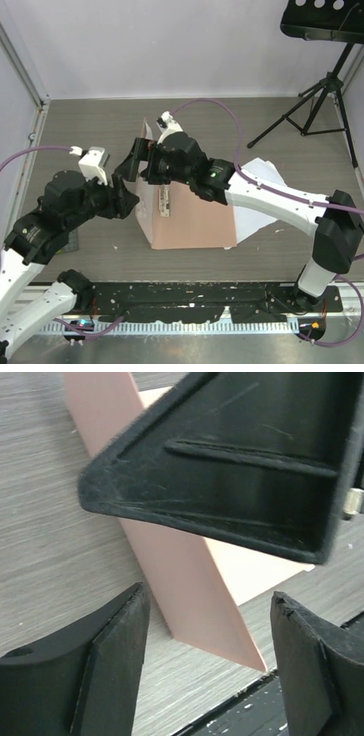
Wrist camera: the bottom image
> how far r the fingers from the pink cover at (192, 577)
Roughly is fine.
about 5 in
